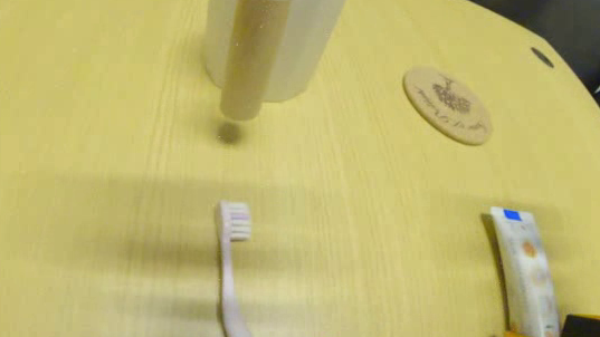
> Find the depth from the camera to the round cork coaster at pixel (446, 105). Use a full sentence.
From the viewpoint of this photo, the round cork coaster at pixel (446, 105) is 29.6 cm away.
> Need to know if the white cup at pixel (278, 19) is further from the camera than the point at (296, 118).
no
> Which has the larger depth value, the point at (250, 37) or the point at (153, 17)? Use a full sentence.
Checking the point at (250, 37) against the point at (153, 17), the farther from the camera turns out to be the point at (153, 17).
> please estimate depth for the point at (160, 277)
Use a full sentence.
The distance from the camera to the point at (160, 277) is 15.4 cm.
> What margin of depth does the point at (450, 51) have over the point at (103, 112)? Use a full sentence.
Seen from the camera, the point at (450, 51) lies further off than the point at (103, 112) by about 17.9 cm.
